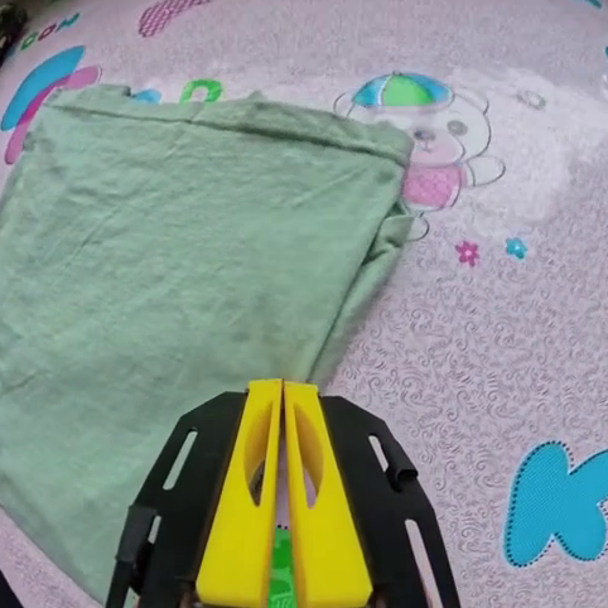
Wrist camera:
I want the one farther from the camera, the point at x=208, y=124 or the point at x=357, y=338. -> The point at x=208, y=124
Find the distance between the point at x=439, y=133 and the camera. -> 9.6 inches
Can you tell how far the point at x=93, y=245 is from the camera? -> 9.9 inches
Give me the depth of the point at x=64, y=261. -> 10.0 inches
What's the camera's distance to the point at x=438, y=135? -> 9.6 inches
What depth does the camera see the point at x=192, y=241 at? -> 9.4 inches
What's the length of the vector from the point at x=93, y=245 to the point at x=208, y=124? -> 5.2 inches
